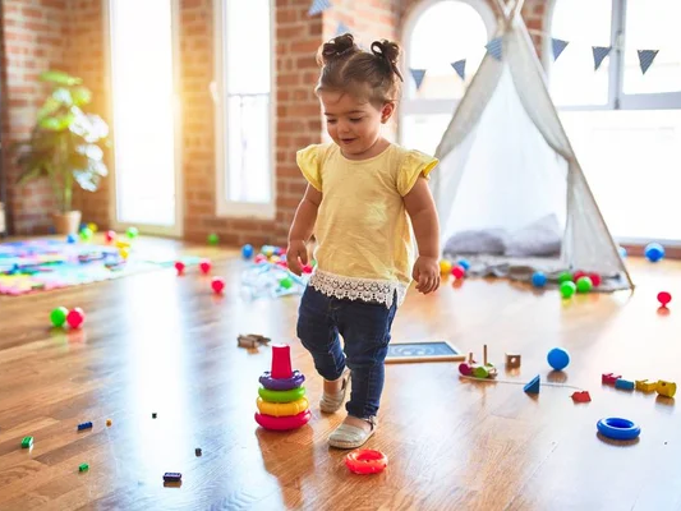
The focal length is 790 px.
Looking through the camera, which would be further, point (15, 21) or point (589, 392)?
point (15, 21)

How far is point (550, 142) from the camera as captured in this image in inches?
156

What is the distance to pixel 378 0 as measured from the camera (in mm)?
5030

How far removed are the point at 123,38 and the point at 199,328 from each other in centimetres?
358

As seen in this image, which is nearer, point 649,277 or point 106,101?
point 649,277

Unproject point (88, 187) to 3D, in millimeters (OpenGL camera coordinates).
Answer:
(-1792, 487, -5601)

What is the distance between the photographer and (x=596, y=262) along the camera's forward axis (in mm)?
3853

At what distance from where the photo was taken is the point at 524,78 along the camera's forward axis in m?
4.01

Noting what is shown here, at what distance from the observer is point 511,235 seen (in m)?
4.33

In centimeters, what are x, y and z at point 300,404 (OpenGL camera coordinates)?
(-10, -36, -192)

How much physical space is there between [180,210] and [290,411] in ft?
12.8

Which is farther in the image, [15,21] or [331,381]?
[15,21]

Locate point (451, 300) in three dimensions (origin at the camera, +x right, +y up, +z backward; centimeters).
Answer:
(49, -20, -346)

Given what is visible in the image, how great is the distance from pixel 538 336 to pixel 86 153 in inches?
150

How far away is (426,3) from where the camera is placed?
5.13m

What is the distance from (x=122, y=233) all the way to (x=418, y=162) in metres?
4.53

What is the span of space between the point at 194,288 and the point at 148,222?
7.43 feet

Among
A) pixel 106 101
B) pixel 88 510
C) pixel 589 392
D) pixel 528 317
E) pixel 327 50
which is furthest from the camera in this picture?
pixel 106 101

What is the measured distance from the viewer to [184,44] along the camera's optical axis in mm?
5366

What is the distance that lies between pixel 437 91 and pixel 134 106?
2.25m

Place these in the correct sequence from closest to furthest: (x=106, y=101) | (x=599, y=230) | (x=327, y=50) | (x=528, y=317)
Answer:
(x=327, y=50) → (x=528, y=317) → (x=599, y=230) → (x=106, y=101)

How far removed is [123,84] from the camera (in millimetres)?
5837

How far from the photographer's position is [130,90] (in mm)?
5811
